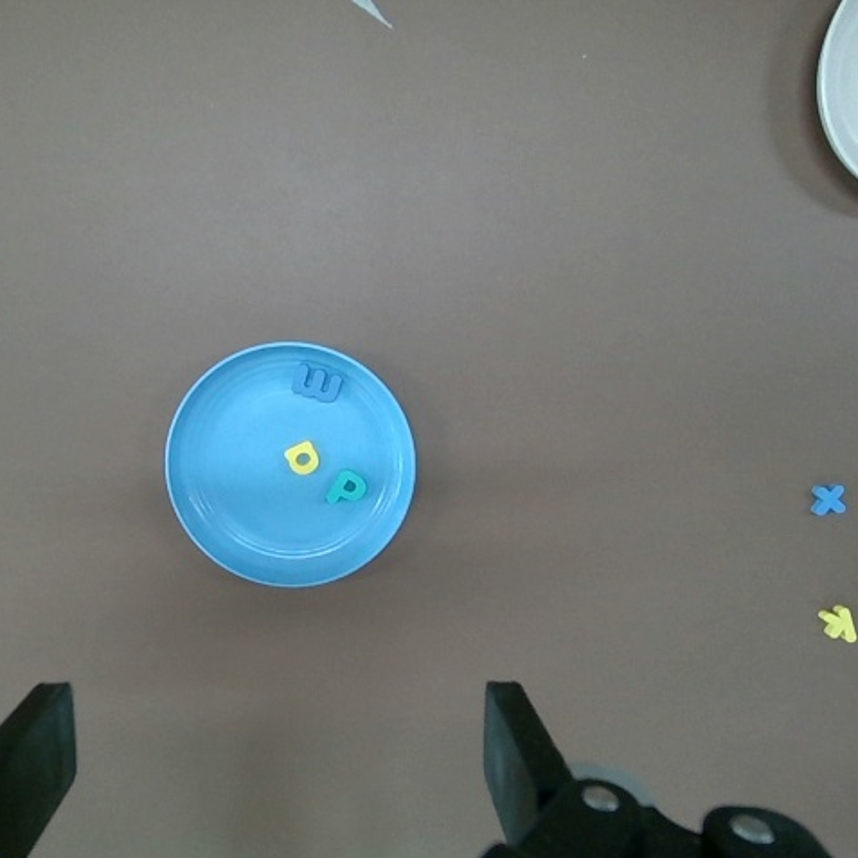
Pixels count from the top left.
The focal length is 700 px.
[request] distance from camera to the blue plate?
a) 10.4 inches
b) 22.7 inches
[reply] b) 22.7 inches
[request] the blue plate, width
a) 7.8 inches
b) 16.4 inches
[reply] a) 7.8 inches
